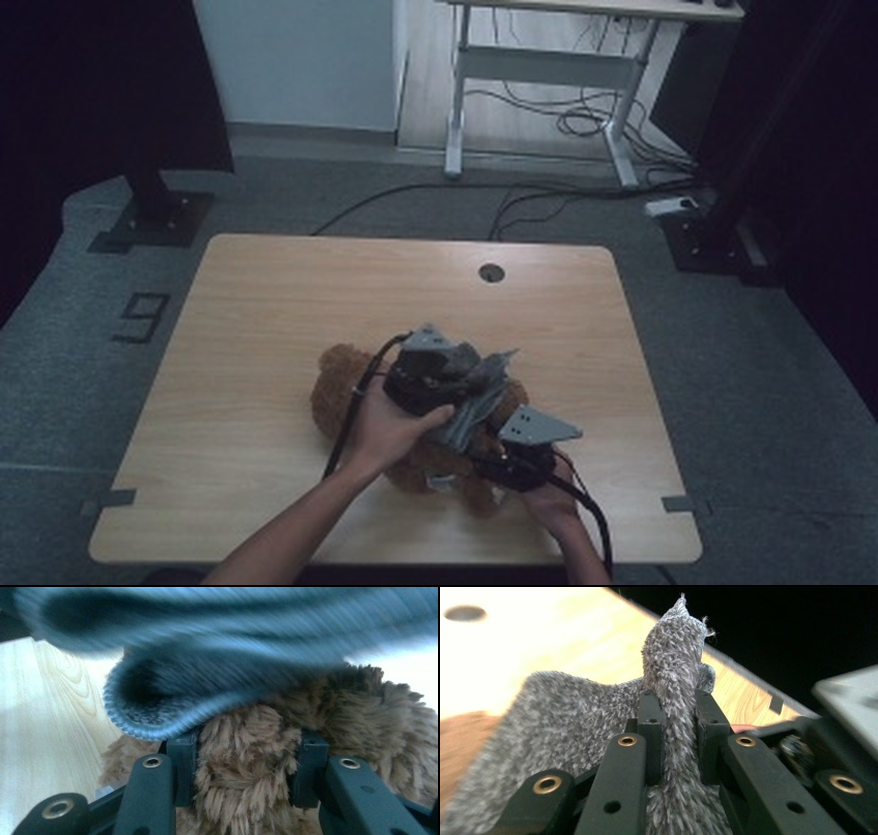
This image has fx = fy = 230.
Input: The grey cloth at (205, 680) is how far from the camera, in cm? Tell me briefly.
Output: 7.8 centimetres or so.
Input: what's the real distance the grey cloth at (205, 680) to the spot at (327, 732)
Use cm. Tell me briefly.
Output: Somewhere around 4.9 centimetres.
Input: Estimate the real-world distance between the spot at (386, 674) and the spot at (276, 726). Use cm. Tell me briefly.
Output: Somewhere around 29.6 centimetres.
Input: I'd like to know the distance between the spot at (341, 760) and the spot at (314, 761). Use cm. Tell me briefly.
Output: I get 0.8 centimetres.
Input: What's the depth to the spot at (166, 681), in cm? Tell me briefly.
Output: Around 8.0 centimetres.
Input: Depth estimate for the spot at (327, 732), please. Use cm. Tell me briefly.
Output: About 8.5 centimetres from the camera.
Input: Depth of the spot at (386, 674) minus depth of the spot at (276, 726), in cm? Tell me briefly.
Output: Roughly 21.7 centimetres.
